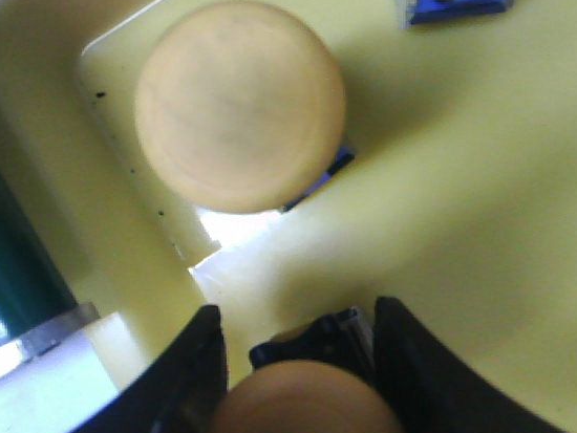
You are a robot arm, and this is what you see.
Check the photo: how much farther is the point at (547,324) than the point at (244,102)? A rough figure will do. Write numbers in words.
Answer: Sixty-six millimetres
Check the photo: how much farther is the point at (37,20) than the point at (403,386)? A rough figure will do. Write numbers in words.
Answer: Sixty-four millimetres
Check the photo: how much farther is the point at (323,0) than the point at (6,282)? A rough figure will do. Write numbers in words.
Answer: Fifty-four millimetres
Compute the depth of the point at (236,142) in camera coordinates. A rough figure will do. Write numbers in words.
Answer: Ninety-seven millimetres
Please determine how far apart the point at (547,324) and the point at (244,102) are. A rough figure will do. Write numbers in words.
Answer: One hundred twenty-five millimetres
